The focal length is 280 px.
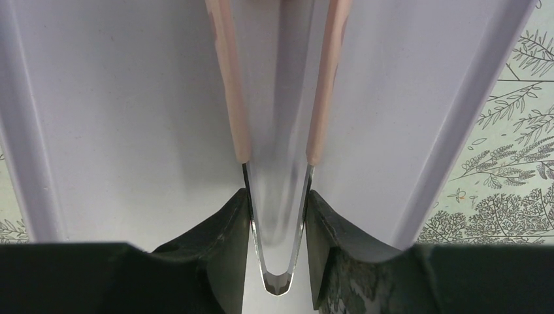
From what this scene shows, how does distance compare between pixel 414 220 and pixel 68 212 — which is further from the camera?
pixel 414 220

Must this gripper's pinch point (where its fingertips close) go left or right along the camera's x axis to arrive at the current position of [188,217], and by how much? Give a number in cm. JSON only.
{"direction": "left", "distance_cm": 5.2}

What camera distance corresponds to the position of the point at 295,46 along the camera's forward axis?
0.422ft

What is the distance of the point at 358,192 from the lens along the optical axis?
0.17 meters

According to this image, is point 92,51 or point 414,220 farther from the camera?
point 414,220

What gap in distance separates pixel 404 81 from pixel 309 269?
0.346ft

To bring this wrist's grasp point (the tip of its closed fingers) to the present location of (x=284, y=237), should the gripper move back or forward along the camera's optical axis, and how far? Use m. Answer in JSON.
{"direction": "forward", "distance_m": 0.033}

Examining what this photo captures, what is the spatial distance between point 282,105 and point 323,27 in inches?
1.57

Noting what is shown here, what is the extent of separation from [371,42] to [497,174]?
0.439ft

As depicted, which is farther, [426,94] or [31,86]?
[426,94]

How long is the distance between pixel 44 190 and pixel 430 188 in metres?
0.21

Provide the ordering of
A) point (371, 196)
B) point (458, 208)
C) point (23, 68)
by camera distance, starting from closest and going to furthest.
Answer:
point (23, 68), point (371, 196), point (458, 208)

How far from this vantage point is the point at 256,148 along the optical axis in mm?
150

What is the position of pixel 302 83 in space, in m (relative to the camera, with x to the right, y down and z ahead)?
(0.011, -0.037, 0.137)

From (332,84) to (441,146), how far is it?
0.08 metres

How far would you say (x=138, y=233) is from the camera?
164 millimetres

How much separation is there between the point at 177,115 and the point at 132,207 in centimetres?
6.1

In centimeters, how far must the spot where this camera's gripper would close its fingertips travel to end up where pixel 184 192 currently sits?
5.2

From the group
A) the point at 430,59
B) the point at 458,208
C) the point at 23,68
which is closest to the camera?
the point at 23,68

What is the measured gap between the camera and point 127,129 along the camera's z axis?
13.5cm

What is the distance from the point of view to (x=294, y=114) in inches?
5.67

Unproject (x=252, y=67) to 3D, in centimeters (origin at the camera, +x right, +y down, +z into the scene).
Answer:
(-1.3, -4.3, 13.1)

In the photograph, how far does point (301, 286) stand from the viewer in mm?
208

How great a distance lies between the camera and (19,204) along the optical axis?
13.7 cm

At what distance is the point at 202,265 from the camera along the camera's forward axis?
4.6cm

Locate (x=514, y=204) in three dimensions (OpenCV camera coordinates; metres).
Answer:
(0.171, 0.032, 0.203)

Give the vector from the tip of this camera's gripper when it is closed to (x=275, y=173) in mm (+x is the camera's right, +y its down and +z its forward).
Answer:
(-2, -11, 10)
